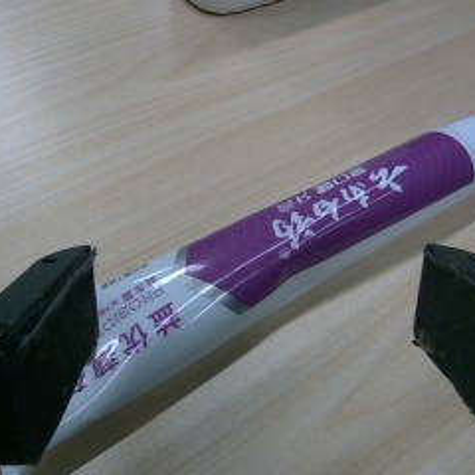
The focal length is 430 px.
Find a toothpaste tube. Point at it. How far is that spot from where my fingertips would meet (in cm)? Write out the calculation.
Where the fingertips would meet: pixel (260, 266), depth ≈ 11.4 cm
Toothpaste tube: pixel (185, 301), depth ≈ 12.5 cm
Ahead = object depth - fingertip depth = 12.5 - 11.4 = 1.1 cm
Right of the fingertips ≈ -2.1 cm
Down from the fingertips ≈ 1.1 cm
Straight-line distance = √(ahead² + right² + down²) = √(1.1² + (-2.1)² + 1.1²) = 2.6 cm
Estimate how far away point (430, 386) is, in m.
0.132
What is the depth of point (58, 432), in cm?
11.3
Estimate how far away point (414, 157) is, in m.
0.153
